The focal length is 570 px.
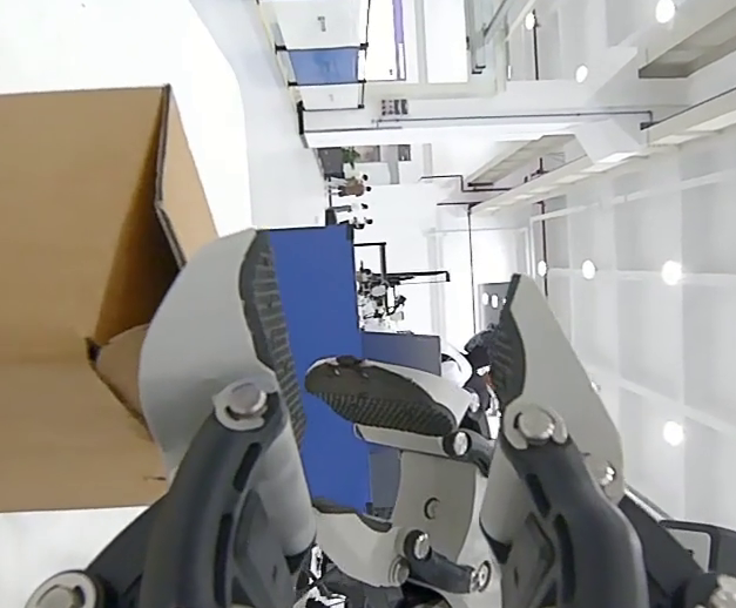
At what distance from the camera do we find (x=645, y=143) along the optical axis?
583.7 cm

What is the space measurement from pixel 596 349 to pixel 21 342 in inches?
303.85

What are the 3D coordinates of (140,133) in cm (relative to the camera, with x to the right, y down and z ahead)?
(-5.4, -4.1, 13.5)

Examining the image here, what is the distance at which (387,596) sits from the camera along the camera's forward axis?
0.667ft

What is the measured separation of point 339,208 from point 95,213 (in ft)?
23.753

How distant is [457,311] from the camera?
729.4 centimetres

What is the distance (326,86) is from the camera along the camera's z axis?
658.0cm

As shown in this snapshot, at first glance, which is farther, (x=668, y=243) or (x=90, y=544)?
(x=668, y=243)

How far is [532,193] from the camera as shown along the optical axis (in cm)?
754.5

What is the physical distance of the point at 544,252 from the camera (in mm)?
7769

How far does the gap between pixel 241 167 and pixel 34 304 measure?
573 mm

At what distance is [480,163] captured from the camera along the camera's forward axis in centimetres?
770.3

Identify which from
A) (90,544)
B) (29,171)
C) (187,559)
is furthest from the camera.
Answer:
(90,544)

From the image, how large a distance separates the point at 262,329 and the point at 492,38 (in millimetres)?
7675

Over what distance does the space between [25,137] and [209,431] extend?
93 millimetres

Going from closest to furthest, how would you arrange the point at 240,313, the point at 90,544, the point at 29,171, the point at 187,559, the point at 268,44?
the point at 187,559
the point at 240,313
the point at 29,171
the point at 90,544
the point at 268,44

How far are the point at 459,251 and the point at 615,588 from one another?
7486 mm

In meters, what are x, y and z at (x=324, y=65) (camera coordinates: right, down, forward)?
(-0.480, -2.651, 6.197)

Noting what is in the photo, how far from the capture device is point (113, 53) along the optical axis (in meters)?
0.310

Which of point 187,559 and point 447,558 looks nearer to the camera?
point 187,559

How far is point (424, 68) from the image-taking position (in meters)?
6.790

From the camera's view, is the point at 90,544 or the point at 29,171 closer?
the point at 29,171

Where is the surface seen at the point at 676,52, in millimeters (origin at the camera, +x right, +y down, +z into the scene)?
(2990, -2442, 5190)
